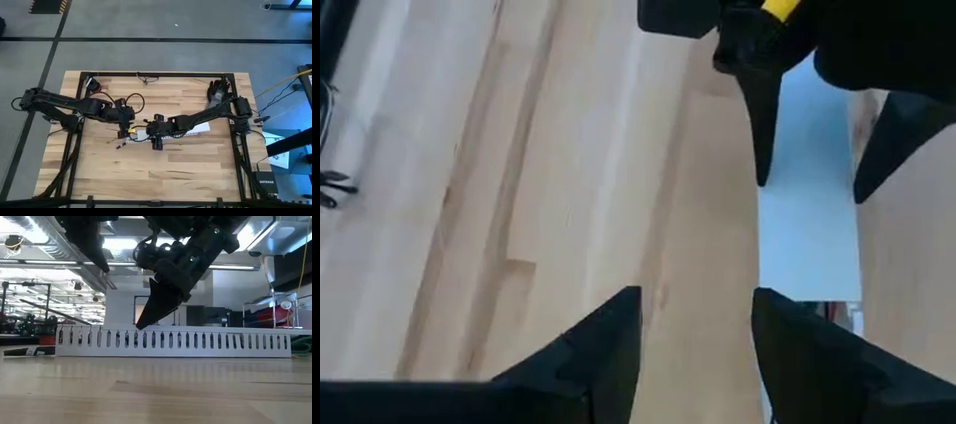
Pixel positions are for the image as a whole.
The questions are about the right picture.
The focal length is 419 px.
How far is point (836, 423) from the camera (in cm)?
6.6
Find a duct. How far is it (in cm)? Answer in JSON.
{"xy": [804, 232], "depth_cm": 23.6}
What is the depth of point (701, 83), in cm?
32.6
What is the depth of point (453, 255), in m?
0.322
